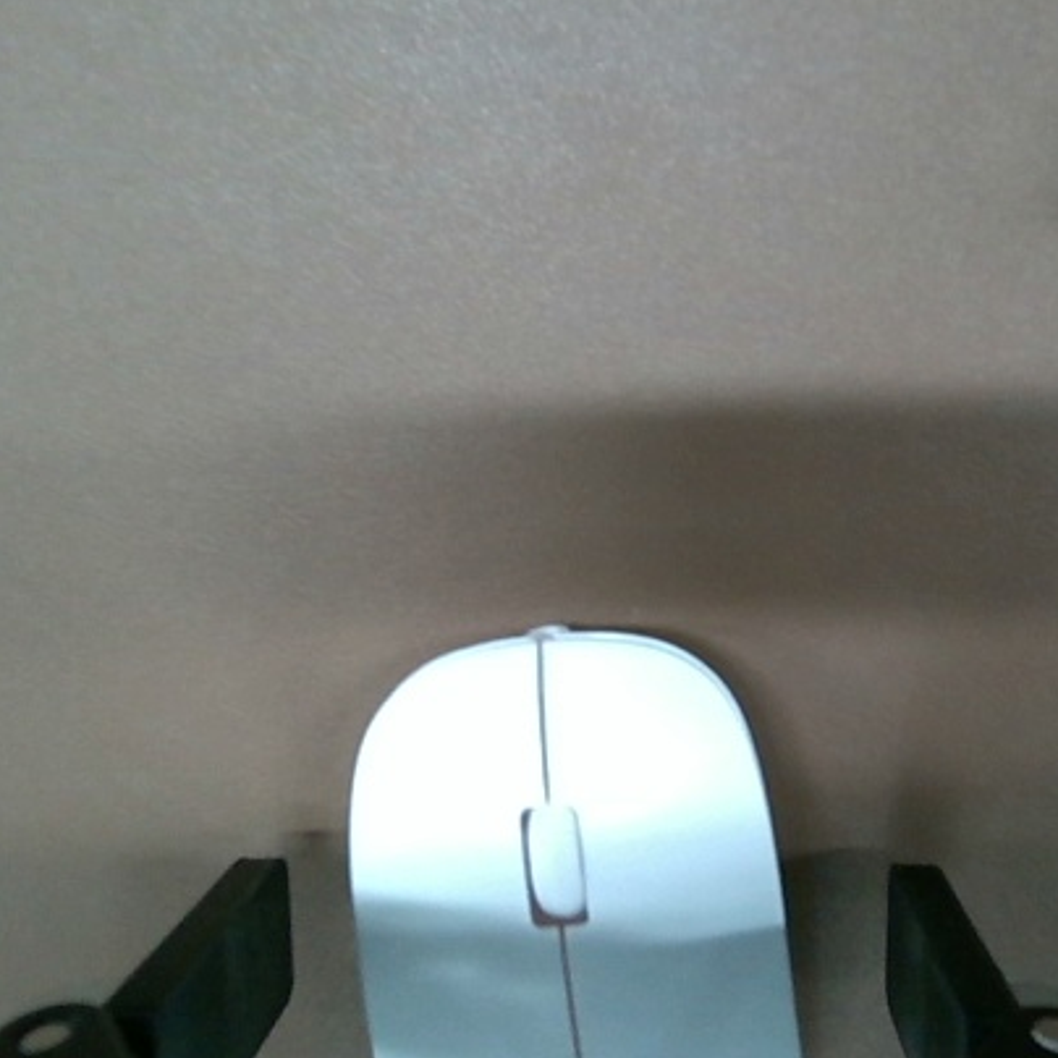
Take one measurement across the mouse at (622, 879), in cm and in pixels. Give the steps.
Real span ~ 5.8 cm
Opposite edges: (353, 909), (775, 862)
Span in pixels = sqrt((775 - 353)**2 + (909 - 862)**2) = 425 px
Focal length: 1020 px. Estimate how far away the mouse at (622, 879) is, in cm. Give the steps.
Distance = focal length * real span / span in pixels = 1020 * 5.8 / 425 = 13.9 cm
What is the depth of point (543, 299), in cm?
13.6
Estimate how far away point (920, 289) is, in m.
0.133
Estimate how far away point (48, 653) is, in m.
0.150
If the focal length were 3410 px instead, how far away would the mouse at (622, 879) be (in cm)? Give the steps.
Distance = focal length * real span / span in pixels = 3410 * 5.8 / 425 = 46.5 cm
